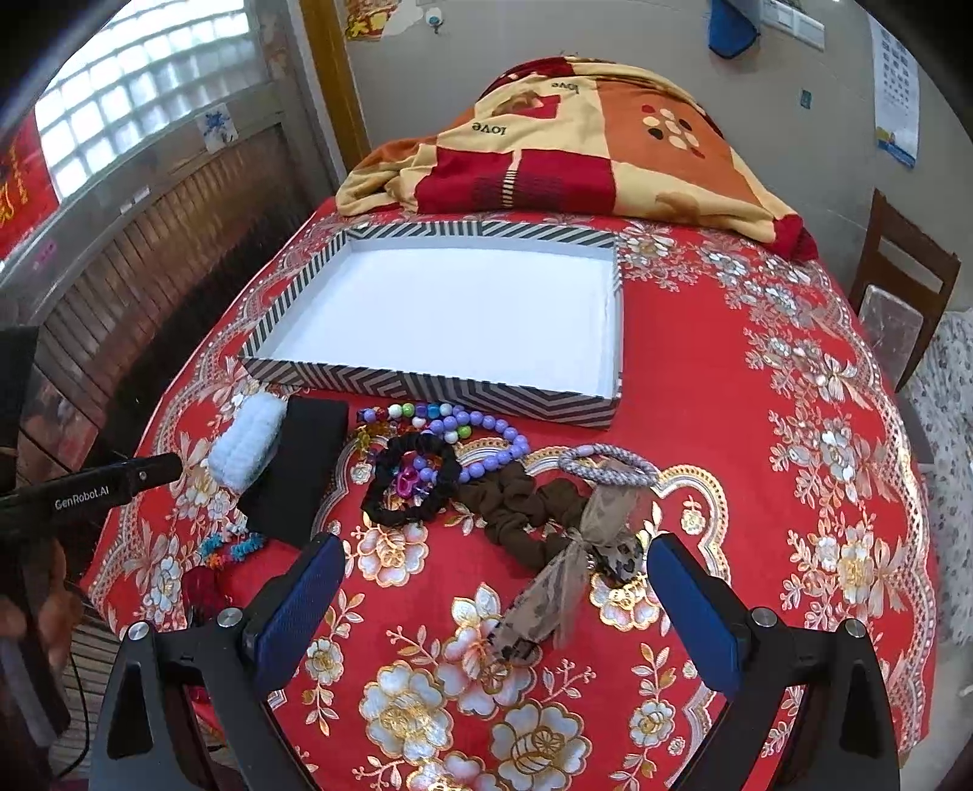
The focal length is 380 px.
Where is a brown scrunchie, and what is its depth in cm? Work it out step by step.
Location: (505, 495)
Edge pixels: (488, 539), (546, 483)
Span in pixels = √((546 − 488)² + (539 − 483)²) = 81 px
Physical span ≈ 4.7 cm
Distance = focal length × physical span ÷ span in pixels = 380 × 4.7 ÷ 81 = 22.0 cm
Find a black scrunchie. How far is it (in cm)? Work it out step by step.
Location: (424, 443)
Edge pixels: (399, 526), (429, 433)
Span in pixels = √((429 − 399)² + (526 − 433)²) = 98 px
Physical span ≈ 6.2 cm
Distance = focal length × physical span ÷ span in pixels = 380 × 6.2 ÷ 98 = 24.0 cm
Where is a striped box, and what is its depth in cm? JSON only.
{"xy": [511, 399], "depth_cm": 24.6}
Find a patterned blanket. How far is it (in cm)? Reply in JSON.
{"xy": [579, 135], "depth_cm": 41.9}
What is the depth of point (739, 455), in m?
0.233
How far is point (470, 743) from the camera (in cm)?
15.6
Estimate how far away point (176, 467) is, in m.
0.177
